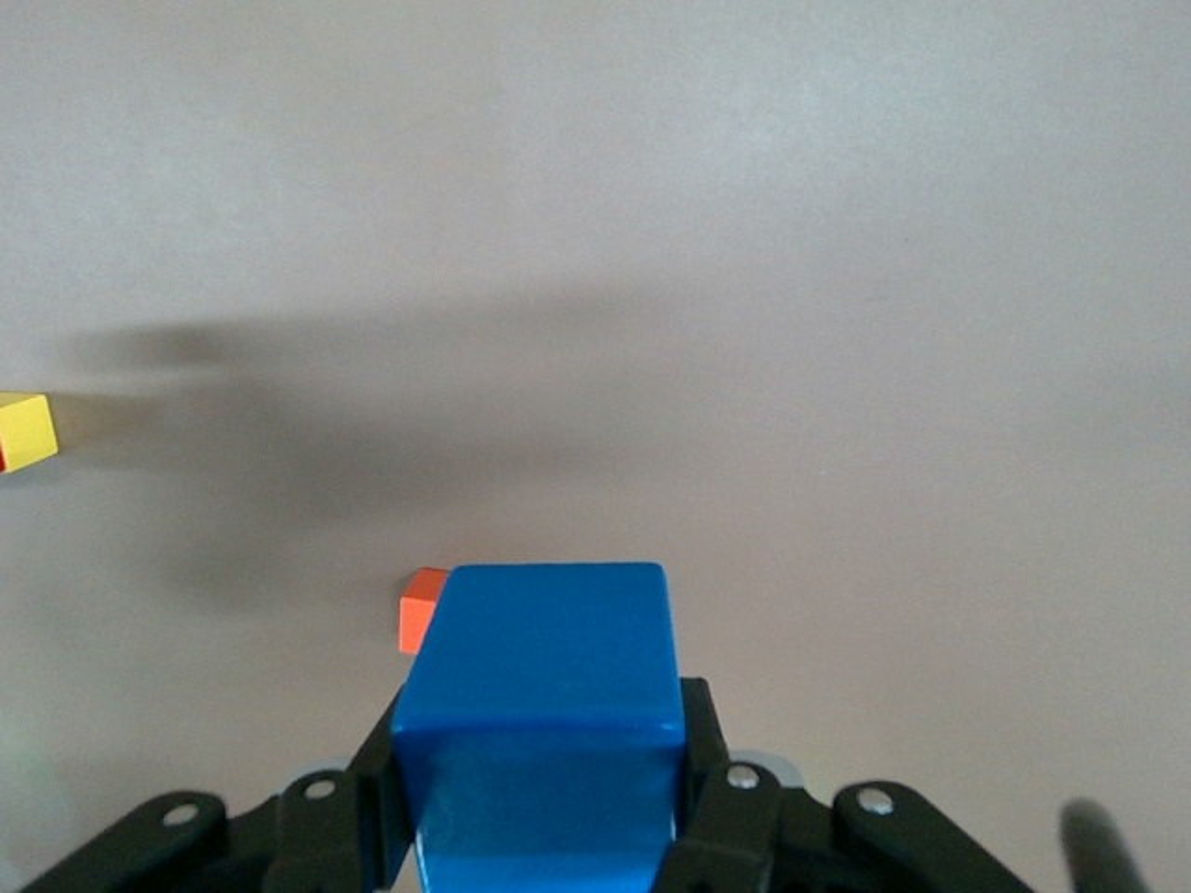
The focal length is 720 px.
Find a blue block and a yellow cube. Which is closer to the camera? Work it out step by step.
Blue block: pixel (540, 730), depth ≈ 11.7 cm
Yellow cube: pixel (26, 423), depth ≈ 54.8 cm
Depths: 11.7 < 54.8
Closer to the camera: blue block
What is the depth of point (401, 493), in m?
0.568
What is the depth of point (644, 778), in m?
0.119
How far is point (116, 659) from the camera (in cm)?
64.8
